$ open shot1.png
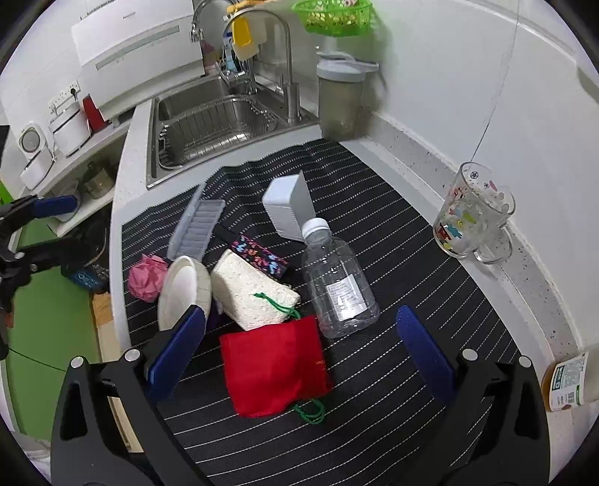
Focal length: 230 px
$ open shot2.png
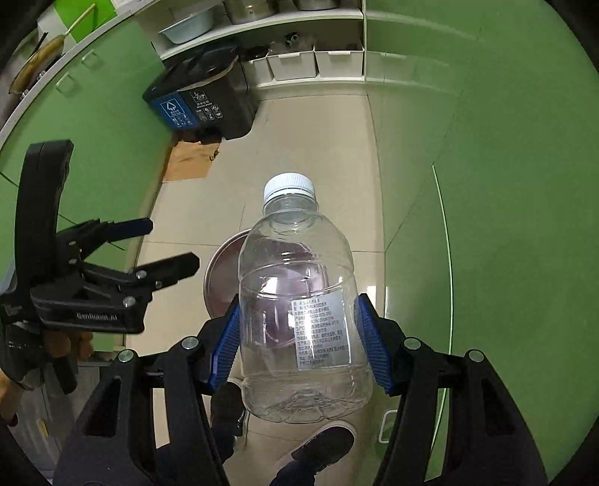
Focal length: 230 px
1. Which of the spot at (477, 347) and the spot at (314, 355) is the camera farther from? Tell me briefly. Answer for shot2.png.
The spot at (477, 347) is the more distant one.
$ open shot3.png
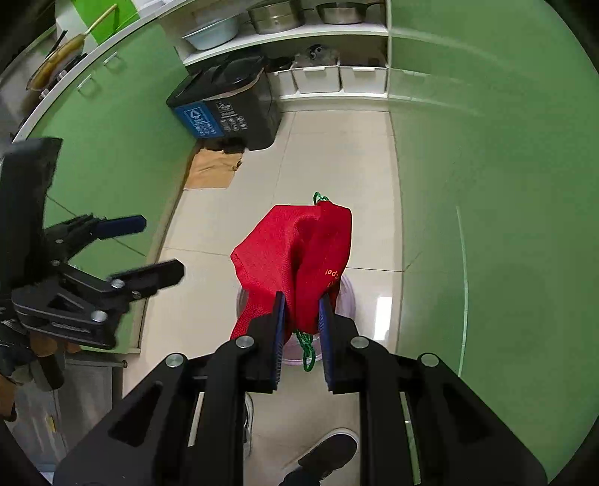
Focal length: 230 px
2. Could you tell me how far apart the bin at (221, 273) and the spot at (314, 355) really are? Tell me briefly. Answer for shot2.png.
35.1 centimetres or so.
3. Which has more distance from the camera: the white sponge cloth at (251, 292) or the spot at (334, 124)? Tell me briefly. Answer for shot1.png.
It would be the spot at (334, 124).
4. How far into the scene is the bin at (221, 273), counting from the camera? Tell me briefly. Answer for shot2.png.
The bin at (221, 273) sits about 40.0 centimetres away.
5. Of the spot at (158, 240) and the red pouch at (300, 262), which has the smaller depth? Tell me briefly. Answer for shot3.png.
The red pouch at (300, 262) is the nearer one.
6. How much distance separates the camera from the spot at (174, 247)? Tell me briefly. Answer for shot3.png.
I'd estimate 83.8 centimetres.
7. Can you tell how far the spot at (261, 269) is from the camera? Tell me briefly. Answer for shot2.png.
Around 10.5 centimetres.
